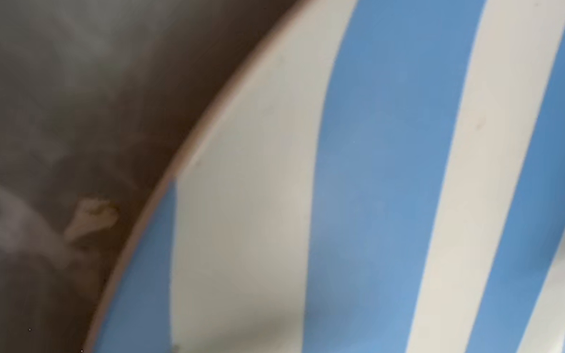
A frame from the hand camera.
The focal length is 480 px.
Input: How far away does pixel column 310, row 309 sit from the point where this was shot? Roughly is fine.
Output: 10 cm from the camera.
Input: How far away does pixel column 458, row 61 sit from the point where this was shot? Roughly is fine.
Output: 9 cm from the camera.
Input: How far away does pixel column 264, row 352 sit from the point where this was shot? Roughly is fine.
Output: 9 cm from the camera.
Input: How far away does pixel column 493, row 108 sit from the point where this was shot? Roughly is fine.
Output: 10 cm from the camera.
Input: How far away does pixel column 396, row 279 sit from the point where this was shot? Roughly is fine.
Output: 11 cm from the camera.
